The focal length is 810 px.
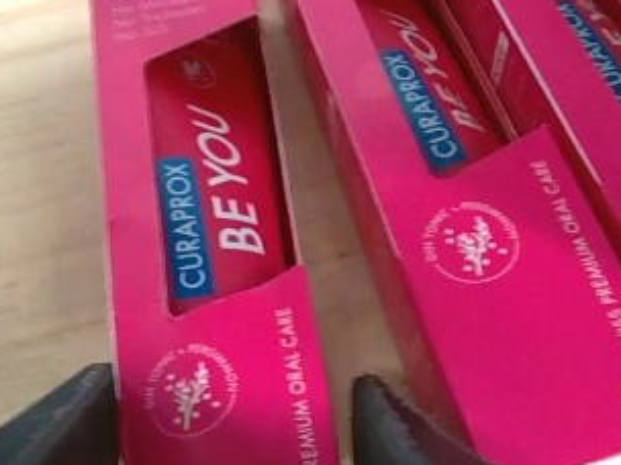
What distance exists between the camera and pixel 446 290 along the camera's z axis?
0.457 feet

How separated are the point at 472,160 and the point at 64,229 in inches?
3.74

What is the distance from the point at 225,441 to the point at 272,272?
3.8 centimetres

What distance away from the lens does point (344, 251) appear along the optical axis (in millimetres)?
182

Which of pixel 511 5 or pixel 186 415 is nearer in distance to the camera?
pixel 186 415

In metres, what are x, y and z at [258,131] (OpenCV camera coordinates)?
(-0.012, -0.022, 0.180)

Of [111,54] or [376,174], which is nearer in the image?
[376,174]

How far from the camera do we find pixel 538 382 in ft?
0.427

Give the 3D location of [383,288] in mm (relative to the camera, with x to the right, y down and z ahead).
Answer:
(15, 12, 166)

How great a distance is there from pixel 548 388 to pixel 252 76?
101 mm

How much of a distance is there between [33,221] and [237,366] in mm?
82

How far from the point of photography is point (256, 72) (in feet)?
0.626

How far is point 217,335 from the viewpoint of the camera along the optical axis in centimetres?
13.6

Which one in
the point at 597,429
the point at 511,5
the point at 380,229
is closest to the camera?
the point at 597,429

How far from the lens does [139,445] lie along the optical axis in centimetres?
12.7

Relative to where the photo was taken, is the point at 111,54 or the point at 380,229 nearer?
the point at 380,229

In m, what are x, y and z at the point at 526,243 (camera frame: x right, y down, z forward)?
(0.037, 0.002, 0.143)

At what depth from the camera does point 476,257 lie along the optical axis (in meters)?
0.142

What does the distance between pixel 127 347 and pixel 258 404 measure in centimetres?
2.6

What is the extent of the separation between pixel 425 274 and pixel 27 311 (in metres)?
0.092

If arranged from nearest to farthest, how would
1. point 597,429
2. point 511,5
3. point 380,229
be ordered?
1. point 597,429
2. point 380,229
3. point 511,5

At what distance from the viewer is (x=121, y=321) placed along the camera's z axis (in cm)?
13.9

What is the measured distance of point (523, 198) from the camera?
147 millimetres
